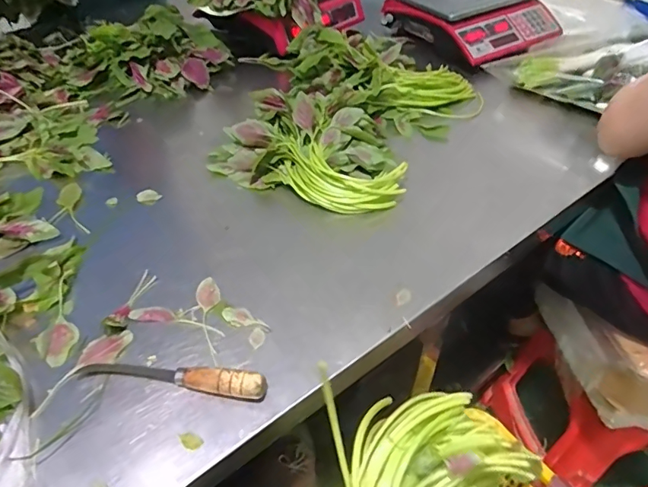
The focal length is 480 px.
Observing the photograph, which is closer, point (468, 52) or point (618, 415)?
point (618, 415)

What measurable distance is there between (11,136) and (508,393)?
3.674ft

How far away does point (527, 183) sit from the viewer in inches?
30.61

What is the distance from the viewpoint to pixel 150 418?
48.7cm

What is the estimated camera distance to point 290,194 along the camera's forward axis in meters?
0.73

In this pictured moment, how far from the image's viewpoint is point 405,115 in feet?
2.88

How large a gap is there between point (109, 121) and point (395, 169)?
510 millimetres

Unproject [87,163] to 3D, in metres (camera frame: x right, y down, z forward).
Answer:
(-0.372, -0.125, 0.758)

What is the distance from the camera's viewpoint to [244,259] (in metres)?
0.64

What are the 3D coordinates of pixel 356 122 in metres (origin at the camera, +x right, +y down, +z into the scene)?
(0.051, -0.189, 0.752)

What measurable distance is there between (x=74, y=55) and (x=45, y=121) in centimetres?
27.0

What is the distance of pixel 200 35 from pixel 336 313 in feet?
2.32

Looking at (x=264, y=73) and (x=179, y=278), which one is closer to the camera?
(x=179, y=278)

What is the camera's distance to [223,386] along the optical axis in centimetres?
49.1

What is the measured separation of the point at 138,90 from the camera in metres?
0.92

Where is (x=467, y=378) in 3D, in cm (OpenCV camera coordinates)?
(34.5, 32.5, 115.8)

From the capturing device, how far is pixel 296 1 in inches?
38.11

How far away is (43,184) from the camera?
0.73 metres

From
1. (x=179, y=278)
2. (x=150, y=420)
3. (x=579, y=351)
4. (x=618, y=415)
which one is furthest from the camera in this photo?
(x=579, y=351)

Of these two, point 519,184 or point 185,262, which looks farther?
point 519,184

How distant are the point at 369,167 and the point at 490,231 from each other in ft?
0.67

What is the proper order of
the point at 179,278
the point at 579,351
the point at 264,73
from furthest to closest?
the point at 264,73 > the point at 579,351 > the point at 179,278

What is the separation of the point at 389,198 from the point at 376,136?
146 mm
